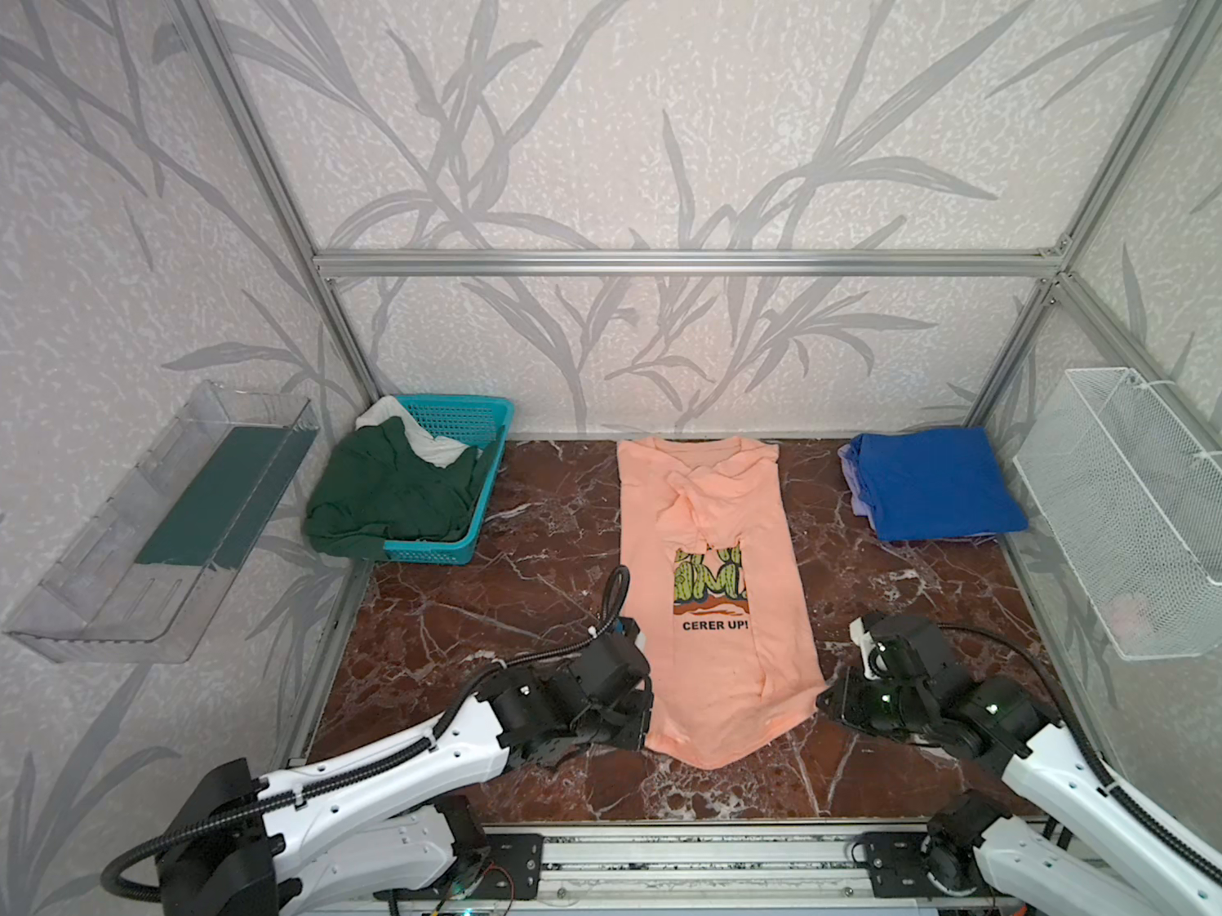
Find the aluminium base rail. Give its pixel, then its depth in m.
(873, 898), 0.733 m
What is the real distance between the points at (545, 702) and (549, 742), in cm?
3.6
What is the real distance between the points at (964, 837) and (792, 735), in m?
0.254
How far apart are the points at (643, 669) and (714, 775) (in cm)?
30.9
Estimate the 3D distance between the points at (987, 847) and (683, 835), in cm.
35.5
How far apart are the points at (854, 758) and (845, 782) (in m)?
0.035
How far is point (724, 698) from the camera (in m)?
0.894
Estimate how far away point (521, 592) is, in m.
1.020
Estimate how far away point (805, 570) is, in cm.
103.6
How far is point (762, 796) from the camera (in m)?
0.810
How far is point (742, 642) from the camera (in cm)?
95.0
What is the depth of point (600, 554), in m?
1.064
